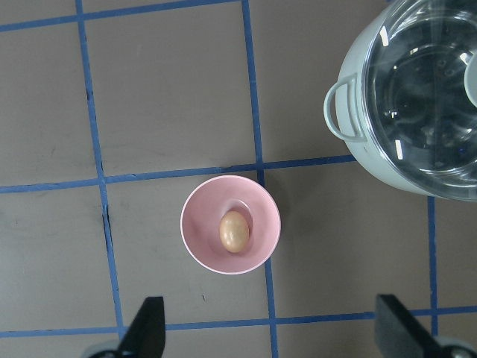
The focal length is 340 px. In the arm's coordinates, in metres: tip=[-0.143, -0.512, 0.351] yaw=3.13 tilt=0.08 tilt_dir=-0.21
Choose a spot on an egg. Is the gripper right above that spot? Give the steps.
Egg: pixel (234, 233)
Spot straight below the gripper: (266, 202)
Error right in the picture ≈ -0.044 m
Error up in the picture ≈ -0.045 m
Picture right, in the arm's axes = (cos(yaw), sin(yaw)) = (cos(3.13), sin(3.13)) = (-1.000, 0.012)
Picture up, in the arm's axes = (-sin(yaw), cos(yaw)) = (-0.012, -1.000)
Move = error right · picture right + error up · picture up = -0.044 · (-1.000, 0.012) + (-0.045) · (-0.012, -1.000) = (0.045, 0.044) m
Goal = tip + move = (-0.143, -0.512) + (0.045, 0.044) = (-0.098, -0.468) m
Length of the move = √(0.045² + 0.044²) = 0.063 m
Lined up (within 0.02 m)? 0.063 ≥ 0.02, so no
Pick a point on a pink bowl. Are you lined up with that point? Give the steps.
Pink bowl: pixel (224, 193)
Spot straight below the gripper: (266, 202)
Error right in the picture ≈ -0.060 m
Error up in the picture ≈ 0.007 m
Picture right, in the arm's axes = (cos(yaw), sin(yaw)) = (cos(3.13), sin(3.13)) = (-1.000, 0.012)
Picture up, in the arm's axes = (-sin(yaw), cos(yaw)) = (-0.012, -1.000)
Move = error right · picture right + error up · picture up = -0.060 · (-1.000, 0.012) + 0.007 · (-0.012, -1.000) = (0.060, -0.008) m
Goal = tip + move = (-0.143, -0.512) + (0.060, -0.008) = (-0.083, -0.520) m
Length of the move = √(0.060² + (-0.008)²) = 0.061 m
Lined up (within 0.02 m)? 0.061 ≥ 0.02, so no
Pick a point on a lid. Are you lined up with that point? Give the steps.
Lid: pixel (419, 74)
Spot straight below the gripper: (266, 202)
Error right in the picture ≈ 0.191 m
Error up in the picture ≈ 0.163 m
Picture right, in the arm's axes = (cos(yaw), sin(yaw)) = (cos(3.13), sin(3.13)) = (-1.000, 0.012)
Picture up, in the arm's axes = (-sin(yaw), cos(yaw)) = (-0.012, -1.000)
Move = error right · picture right + error up · picture up = 0.191 · (-1.000, 0.012) + 0.163 · (-0.012, -1.000) = (-0.193, -0.161) m
Goal = tip + move = (-0.143, -0.512) + (-0.193, -0.161) = (-0.336, -0.673) m
Length of the move = √((-0.193)² + (-0.161)²) = 0.251 m
Lined up (within 0.02 m)? 0.251 ≥ 0.02, so no
